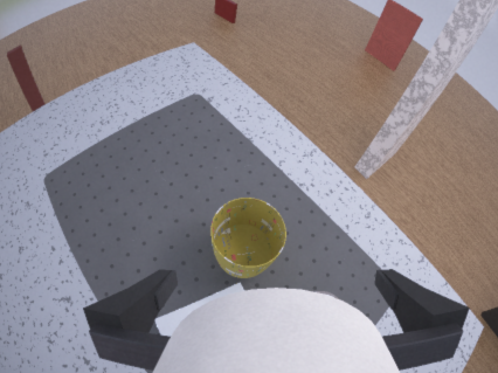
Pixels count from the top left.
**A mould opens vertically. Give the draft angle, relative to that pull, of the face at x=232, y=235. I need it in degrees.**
89

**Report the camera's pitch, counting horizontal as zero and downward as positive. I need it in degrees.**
57

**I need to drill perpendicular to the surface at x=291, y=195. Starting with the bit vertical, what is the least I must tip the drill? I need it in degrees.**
0

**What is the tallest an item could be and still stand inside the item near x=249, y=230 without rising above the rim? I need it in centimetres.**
7

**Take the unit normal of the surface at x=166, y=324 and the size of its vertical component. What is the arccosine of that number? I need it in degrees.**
0

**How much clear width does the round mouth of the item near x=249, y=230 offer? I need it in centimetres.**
9

